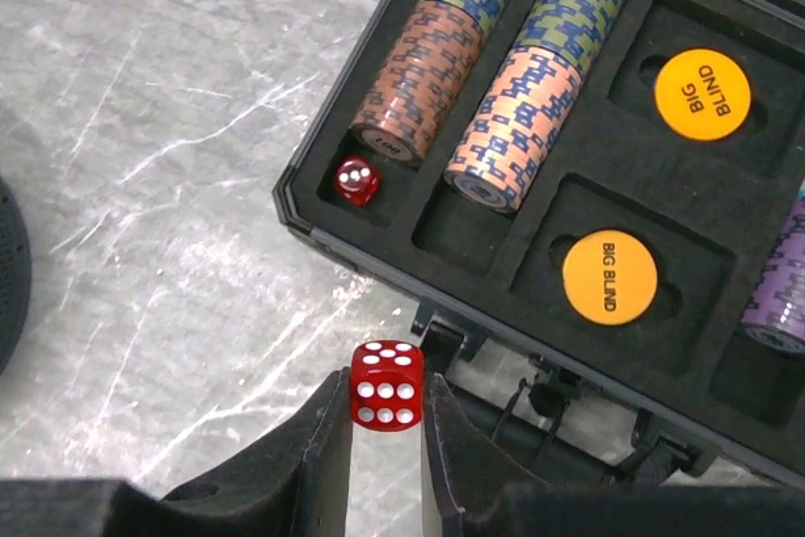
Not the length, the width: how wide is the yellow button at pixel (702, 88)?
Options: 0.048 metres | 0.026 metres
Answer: 0.048 metres
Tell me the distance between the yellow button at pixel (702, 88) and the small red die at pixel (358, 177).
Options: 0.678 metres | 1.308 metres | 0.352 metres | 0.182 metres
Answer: 0.182 metres
